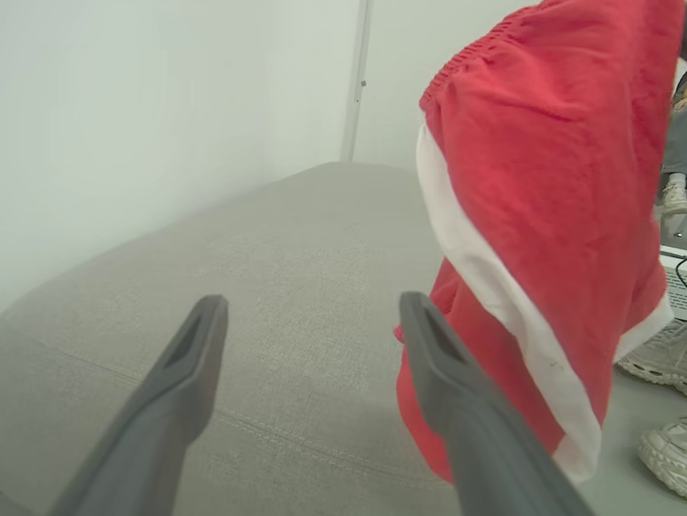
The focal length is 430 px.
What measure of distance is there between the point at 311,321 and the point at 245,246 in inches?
7.83

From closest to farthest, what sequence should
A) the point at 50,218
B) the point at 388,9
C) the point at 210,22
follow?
the point at 50,218 → the point at 210,22 → the point at 388,9

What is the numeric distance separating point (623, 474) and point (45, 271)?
39.28 inches

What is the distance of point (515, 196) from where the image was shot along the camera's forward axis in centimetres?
17.3

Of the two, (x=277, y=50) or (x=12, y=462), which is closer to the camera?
(x=12, y=462)

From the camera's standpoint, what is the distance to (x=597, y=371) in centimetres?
19.0

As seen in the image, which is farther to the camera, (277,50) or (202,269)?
(277,50)

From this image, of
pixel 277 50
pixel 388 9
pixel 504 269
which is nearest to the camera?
pixel 504 269

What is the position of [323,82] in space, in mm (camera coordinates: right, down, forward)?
(-62, -551, 1379)

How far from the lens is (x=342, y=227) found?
2.272 feet

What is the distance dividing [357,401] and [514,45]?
266 mm

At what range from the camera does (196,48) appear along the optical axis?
79.8cm

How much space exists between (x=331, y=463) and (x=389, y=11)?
130.8 cm

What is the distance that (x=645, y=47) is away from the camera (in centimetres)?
17.8

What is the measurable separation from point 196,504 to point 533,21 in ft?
1.32

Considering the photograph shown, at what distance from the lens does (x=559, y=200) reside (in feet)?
0.56

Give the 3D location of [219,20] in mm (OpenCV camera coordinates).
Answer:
(-237, -455, 827)

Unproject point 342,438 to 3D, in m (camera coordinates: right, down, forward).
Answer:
(-0.001, 0.137, 0.325)

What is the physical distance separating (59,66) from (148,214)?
0.31 meters

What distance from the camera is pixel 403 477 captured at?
307 mm

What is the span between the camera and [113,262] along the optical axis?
21.25 inches

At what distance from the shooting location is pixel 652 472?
0.73 meters
